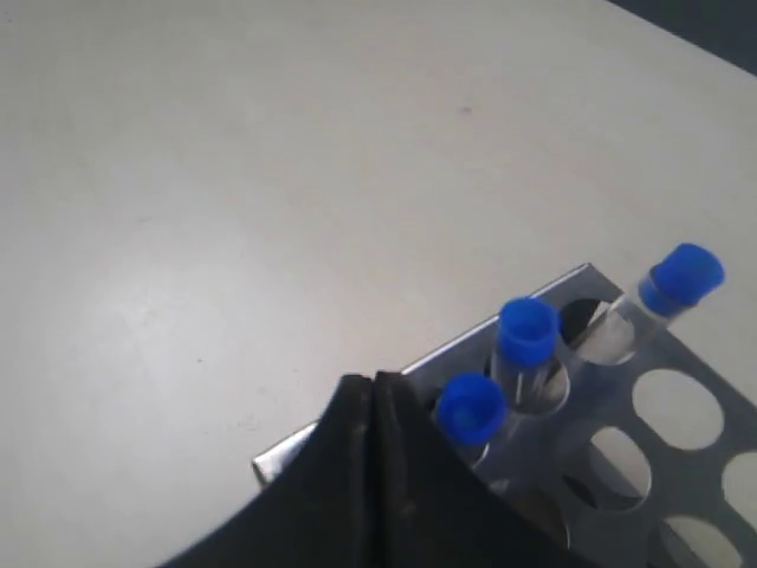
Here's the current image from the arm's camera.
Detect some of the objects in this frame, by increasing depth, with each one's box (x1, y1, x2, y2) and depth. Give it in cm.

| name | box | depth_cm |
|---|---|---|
| blue-capped clear vial | [491, 297, 559, 413] | 12.0 |
| metal test tube rack | [253, 264, 757, 568] | 13.2 |
| blue-capped clear vial | [572, 244, 725, 364] | 13.2 |

